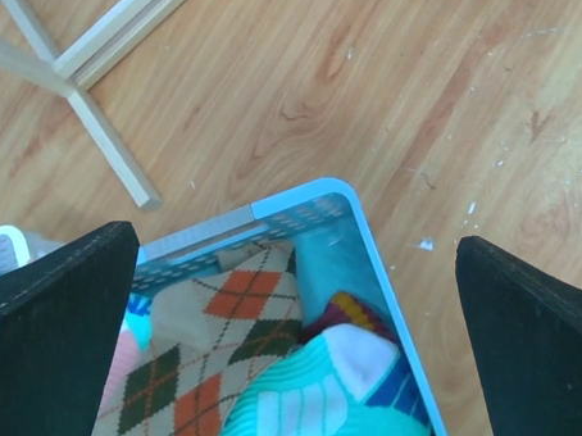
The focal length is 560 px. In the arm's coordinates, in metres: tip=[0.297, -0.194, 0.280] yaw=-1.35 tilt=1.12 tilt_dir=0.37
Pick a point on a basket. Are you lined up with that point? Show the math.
Basket: at (346, 201)
Spot straight below the gripper: (389, 276)
Offset right in the image ≈ -0.029 m
Offset up in the image ≈ 0.049 m
Image right, in the arm's axes = (cos(yaw), sin(yaw)) = (cos(-1.35), sin(-1.35)) = (0.219, -0.976)
Image up, in the arm's axes = (-sin(yaw), cos(yaw)) = (0.976, 0.219)
Move = offset right × image right + offset up × image up = -0.029 × (0.219, -0.976) + 0.049 × (0.976, 0.219) = (0.041, 0.039) m
New position = tip + move = (0.297, -0.194) + (0.041, 0.039) = (0.338, -0.155) m
Distance to move = √(0.041² + 0.039²) = 0.057 m
Lined up (within 0.02 m)? 0.057 ≥ 0.02, so no
